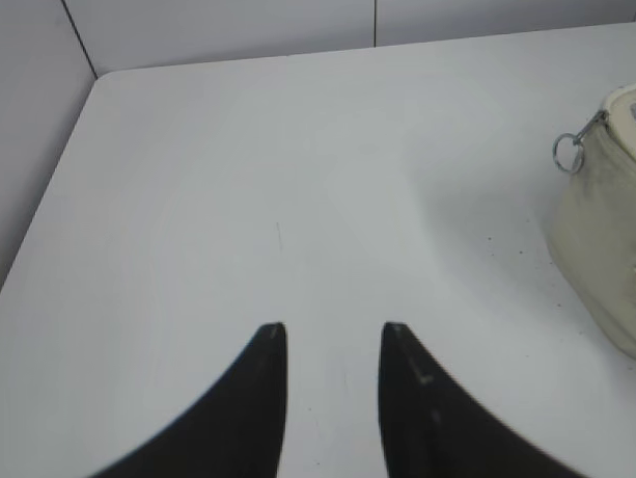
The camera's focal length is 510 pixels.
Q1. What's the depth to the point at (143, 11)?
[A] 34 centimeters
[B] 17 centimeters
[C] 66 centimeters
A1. C

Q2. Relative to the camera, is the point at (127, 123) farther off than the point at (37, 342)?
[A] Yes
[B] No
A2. A

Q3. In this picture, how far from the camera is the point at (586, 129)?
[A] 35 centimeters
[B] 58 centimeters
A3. A

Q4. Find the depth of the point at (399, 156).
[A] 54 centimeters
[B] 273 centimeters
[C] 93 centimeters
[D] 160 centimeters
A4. A

